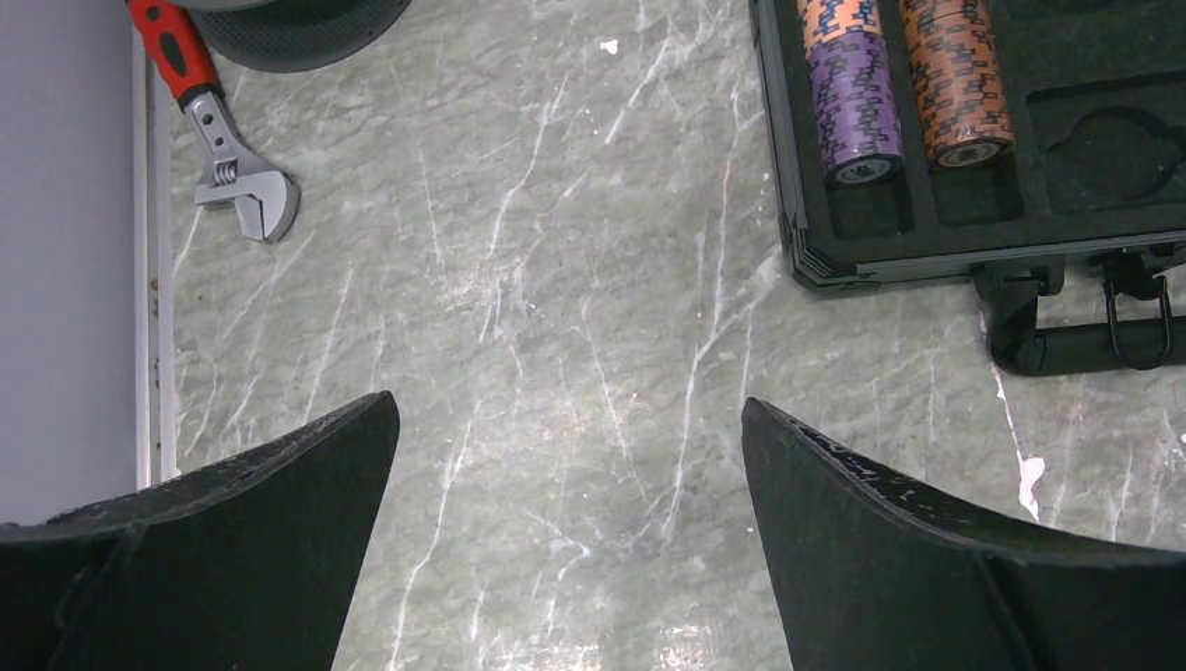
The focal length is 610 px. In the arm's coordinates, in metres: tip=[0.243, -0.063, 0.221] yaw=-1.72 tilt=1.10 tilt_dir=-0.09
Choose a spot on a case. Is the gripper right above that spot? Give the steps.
Case: pixel (1076, 201)
Spot straight below the gripper: (619, 444)
Error right in the image ≈ 0.234 m
Error up in the image ≈ 0.120 m
Image right, in the arm's axes = (cos(yaw), sin(yaw)) = (cos(-1.72), sin(-1.72)) = (-0.149, -0.989)
Image up, in the arm's axes = (-sin(yaw), cos(yaw)) = (0.989, -0.149)
Move = error right × image right + error up × image up = 0.234 × (-0.149, -0.989) + 0.120 × (0.989, -0.149) = (0.084, -0.249) m
New position = tip + move = (0.243, -0.063) + (0.084, -0.249) = (0.327, -0.312) m
Distance to move = √(0.084² + (-0.249)²) = 0.263 m
Lined up (within 0.02 m)? 0.263 ≥ 0.02, so no
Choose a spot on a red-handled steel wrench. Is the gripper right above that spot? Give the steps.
Red-handled steel wrench: pixel (241, 181)
Spot straight below the gripper: (619, 444)
Error right in the image ≈ -0.253 m
Error up in the image ≈ 0.170 m
Image right, in the arm's axes = (cos(yaw), sin(yaw)) = (cos(-1.72), sin(-1.72)) = (-0.149, -0.989)
Image up, in the arm's axes = (-sin(yaw), cos(yaw)) = (0.989, -0.149)
Move = error right × image right + error up × image up = -0.253 × (-0.149, -0.989) + 0.170 × (0.989, -0.149) = (0.206, 0.225) m
New position = tip + move = (0.243, -0.063) + (0.206, 0.225) = (0.449, 0.162) m
Distance to move = √(0.206² + 0.225²) = 0.305 m
Lined up (within 0.02 m)? 0.305 ≥ 0.02, so no
